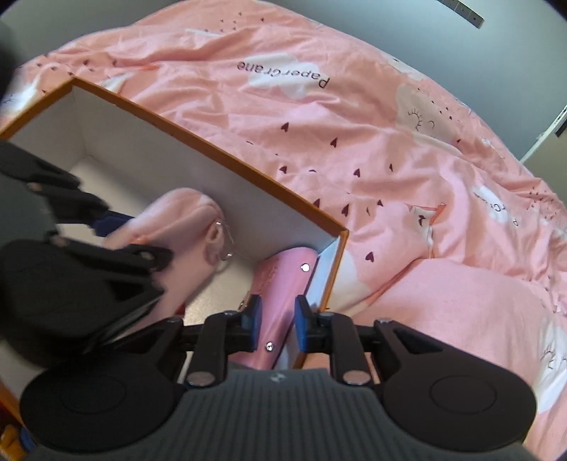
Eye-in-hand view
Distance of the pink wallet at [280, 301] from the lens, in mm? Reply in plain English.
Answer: From the viewpoint of this photo, the pink wallet at [280, 301] is 189 millimetres away.
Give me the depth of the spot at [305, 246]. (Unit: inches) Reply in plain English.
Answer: The camera sees the spot at [305, 246] at a depth of 8.6 inches.
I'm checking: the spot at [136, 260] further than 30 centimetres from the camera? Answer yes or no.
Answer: No.
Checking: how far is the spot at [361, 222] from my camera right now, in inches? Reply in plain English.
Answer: In camera coordinates, the spot at [361, 222] has a depth of 12.2 inches.
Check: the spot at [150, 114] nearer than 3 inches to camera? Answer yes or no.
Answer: No.
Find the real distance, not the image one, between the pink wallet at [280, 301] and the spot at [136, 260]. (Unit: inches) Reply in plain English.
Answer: Taking depth into account, the pink wallet at [280, 301] and the spot at [136, 260] are 4.2 inches apart.
